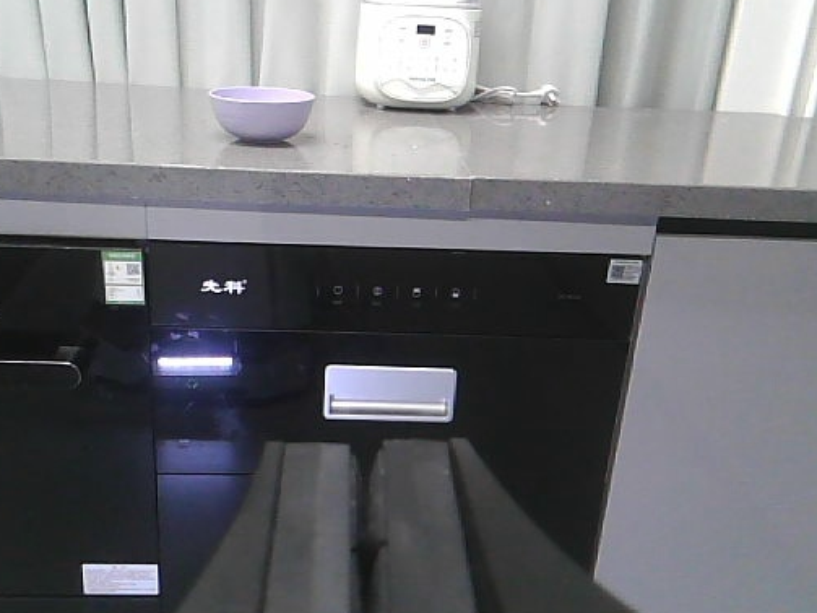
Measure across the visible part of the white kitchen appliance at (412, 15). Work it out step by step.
Actual size ≈ 19.0 cm
Opposite edges: (361, 15), (479, 15)
Size in pixels = 479 - 361 = 118 px
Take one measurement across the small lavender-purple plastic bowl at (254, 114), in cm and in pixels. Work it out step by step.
Actual size ≈ 11.6 cm
Opposite edges: (215, 114), (309, 114)
Size in pixels = 309 - 215 = 94 px
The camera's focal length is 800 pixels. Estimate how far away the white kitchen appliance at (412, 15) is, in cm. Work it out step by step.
Depth = focal length × actual size / size in pixels = 800 × 19.0 / 118 = 128.8 cm
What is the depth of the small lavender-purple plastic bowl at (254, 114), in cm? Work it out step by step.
Depth = focal length × actual size / size in pixels = 800 × 11.6 / 94 = 98.7 cm
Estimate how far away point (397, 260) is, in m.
0.947
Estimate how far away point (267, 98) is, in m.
1.084
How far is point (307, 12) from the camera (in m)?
1.450
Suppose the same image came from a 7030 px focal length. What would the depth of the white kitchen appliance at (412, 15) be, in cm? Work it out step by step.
Depth = focal length × actual size / size in pixels = 7030 × 19.0 / 118 = 1131.9 cm
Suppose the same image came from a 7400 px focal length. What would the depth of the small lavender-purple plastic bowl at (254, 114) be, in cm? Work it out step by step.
Depth = focal length × actual size / size in pixels = 7400 × 11.6 / 94 = 913.2 cm
